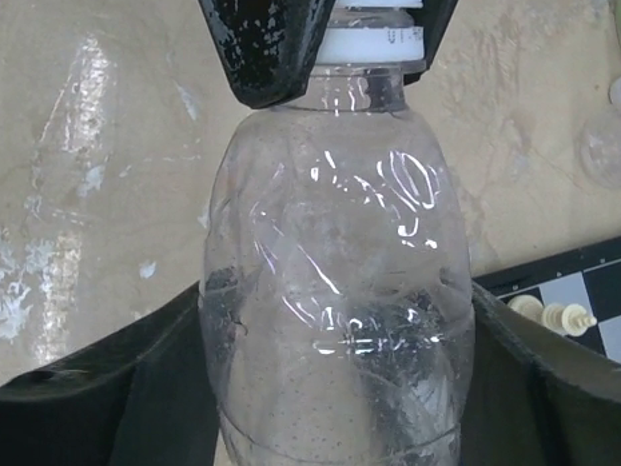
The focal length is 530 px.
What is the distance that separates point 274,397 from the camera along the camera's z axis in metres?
0.09

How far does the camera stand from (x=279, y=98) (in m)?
0.08

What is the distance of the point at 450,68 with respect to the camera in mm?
358

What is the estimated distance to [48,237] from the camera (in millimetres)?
293

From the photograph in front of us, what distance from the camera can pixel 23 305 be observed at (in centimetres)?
28.7

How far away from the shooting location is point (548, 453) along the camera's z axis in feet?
0.21

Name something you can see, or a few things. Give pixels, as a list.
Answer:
- clear unlabelled plastic bottle [333,196]

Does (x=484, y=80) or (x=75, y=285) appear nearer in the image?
(x=75, y=285)

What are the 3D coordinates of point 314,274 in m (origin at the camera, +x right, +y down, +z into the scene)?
(0.001, 0.007, 0.086)

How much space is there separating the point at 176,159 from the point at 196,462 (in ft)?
0.77

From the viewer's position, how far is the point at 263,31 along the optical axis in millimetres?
77

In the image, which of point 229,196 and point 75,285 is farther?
point 75,285

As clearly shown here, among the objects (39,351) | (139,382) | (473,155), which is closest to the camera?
(139,382)

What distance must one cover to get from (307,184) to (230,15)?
29 millimetres

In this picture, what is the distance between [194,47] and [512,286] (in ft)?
0.81

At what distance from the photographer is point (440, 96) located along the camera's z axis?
354 mm

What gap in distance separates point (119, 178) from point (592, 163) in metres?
0.32

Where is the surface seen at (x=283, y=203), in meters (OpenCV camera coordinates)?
(-0.004, -0.005, 0.087)
